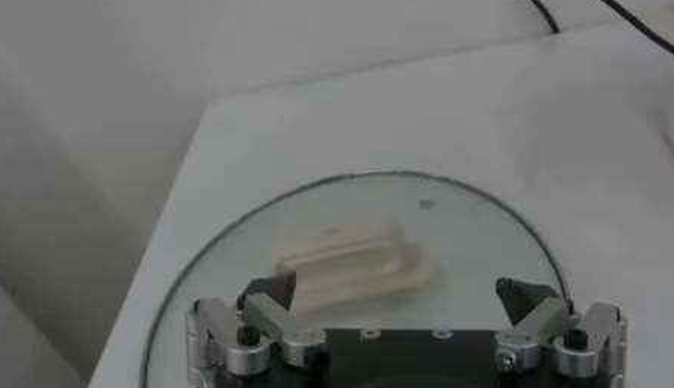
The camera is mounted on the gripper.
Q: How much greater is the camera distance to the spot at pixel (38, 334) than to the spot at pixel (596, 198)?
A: 339 mm.
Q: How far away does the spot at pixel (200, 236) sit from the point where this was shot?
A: 431 mm.
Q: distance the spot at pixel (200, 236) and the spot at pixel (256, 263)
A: 75 mm.
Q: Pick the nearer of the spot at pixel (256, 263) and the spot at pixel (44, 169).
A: The spot at pixel (256, 263).
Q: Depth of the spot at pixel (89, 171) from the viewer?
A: 704 mm.
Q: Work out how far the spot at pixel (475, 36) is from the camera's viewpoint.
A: 602 mm.
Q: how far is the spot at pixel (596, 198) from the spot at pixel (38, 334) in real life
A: 713 mm.
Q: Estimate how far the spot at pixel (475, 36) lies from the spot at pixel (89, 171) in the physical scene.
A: 547 mm.
